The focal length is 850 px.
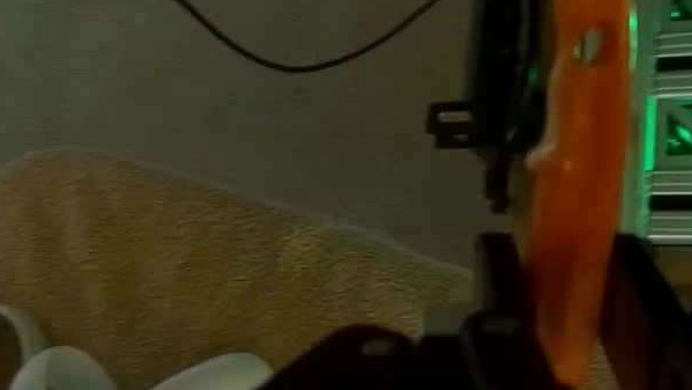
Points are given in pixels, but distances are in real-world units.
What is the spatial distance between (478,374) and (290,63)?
1461 millimetres

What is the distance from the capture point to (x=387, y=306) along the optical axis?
18.17 inches

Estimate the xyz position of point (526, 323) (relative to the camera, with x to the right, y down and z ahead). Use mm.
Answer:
(27, 19, 127)

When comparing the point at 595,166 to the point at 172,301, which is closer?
the point at 595,166

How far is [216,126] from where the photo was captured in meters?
1.578

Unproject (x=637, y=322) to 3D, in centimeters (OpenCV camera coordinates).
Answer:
(4.9, 2.1, 14.0)

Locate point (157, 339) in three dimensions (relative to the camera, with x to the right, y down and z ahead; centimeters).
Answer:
(-11.4, 8.8, 52.3)

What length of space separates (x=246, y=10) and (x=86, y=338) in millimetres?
1163

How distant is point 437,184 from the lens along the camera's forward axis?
1.343 meters

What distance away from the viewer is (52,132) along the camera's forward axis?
176.5 centimetres

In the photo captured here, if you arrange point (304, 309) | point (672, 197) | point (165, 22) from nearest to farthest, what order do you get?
point (672, 197), point (304, 309), point (165, 22)

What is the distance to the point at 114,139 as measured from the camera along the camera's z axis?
1.684 metres

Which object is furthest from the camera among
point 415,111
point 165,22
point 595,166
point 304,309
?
point 165,22

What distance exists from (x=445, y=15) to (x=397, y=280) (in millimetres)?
1032

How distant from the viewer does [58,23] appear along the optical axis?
6.056 feet

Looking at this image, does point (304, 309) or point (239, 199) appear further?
point (239, 199)

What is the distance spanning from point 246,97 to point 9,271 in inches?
39.45

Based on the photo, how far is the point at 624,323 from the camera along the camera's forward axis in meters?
0.148

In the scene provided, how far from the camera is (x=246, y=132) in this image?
1.542 m

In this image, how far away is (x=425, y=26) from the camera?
56.57 inches

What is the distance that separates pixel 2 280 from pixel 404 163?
86.3cm

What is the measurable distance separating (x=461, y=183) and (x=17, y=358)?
871 mm

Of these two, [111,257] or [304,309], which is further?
[111,257]
